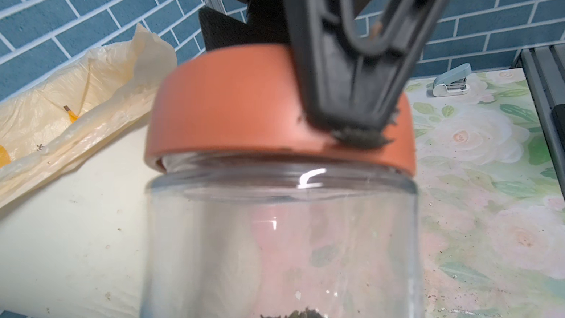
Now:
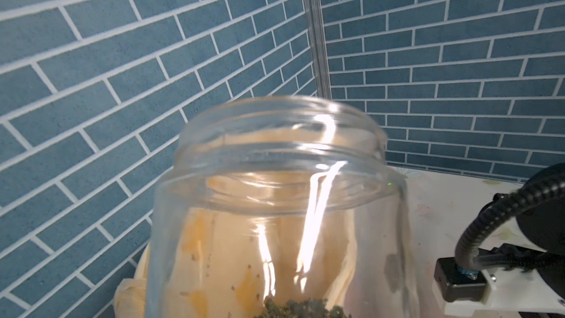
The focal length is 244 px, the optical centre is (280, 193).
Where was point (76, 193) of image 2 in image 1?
out of view
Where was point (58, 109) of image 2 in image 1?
out of view
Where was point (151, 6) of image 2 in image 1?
out of view
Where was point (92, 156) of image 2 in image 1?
out of view
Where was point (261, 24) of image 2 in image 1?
out of view
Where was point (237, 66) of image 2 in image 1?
out of view
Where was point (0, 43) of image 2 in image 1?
out of view
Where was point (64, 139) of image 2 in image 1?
out of view
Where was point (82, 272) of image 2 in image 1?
out of view
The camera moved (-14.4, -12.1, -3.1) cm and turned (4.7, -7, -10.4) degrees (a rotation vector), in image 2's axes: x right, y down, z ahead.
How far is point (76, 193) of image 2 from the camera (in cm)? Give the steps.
Match in image 1: out of view, so can't triangulate
Estimated depth ≈ 35.5 cm
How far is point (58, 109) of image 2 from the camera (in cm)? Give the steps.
Match in image 1: out of view, so can't triangulate
Estimated depth ≈ 32.1 cm
